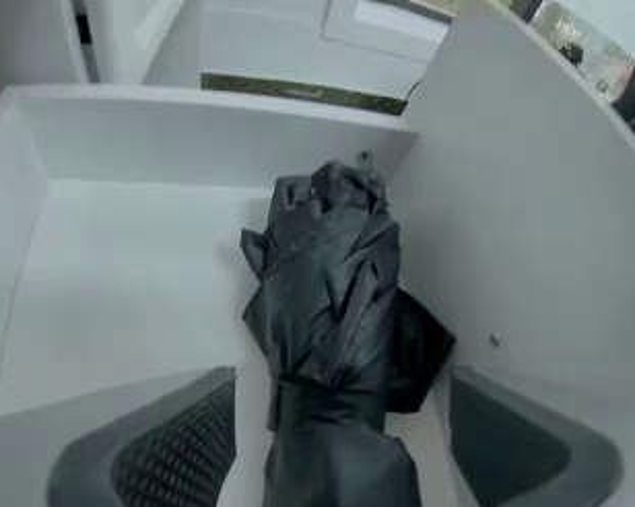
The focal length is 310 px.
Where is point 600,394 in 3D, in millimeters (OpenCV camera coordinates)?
(121, 65, 99)

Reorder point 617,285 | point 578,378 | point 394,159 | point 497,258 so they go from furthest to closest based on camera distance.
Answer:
point 394,159
point 497,258
point 578,378
point 617,285

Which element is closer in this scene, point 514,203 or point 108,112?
point 514,203

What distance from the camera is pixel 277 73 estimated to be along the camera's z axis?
40.25 inches

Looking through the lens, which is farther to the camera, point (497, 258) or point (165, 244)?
point (165, 244)

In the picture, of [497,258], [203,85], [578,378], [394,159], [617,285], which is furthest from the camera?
[203,85]

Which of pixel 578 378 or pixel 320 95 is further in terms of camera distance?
pixel 320 95

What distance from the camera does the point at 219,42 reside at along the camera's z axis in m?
0.880

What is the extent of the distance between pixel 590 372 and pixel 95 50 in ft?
1.091

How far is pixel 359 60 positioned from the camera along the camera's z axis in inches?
40.42

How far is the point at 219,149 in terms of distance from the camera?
0.210 metres

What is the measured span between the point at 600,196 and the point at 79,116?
28.9 cm

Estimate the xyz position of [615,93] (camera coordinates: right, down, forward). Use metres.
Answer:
(2.077, -1.088, 1.438)

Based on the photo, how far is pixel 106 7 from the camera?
0.140m

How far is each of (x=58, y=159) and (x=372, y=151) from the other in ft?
0.790

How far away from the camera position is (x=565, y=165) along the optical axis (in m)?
0.110

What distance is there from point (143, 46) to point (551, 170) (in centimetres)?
31.9

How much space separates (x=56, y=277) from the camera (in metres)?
0.174

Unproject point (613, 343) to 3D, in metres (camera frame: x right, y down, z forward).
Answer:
(0.118, 0.040, 0.093)

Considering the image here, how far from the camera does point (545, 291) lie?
0.413 feet

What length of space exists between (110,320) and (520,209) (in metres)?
0.242

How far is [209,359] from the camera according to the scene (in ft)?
0.583

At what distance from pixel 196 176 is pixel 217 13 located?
3.033ft
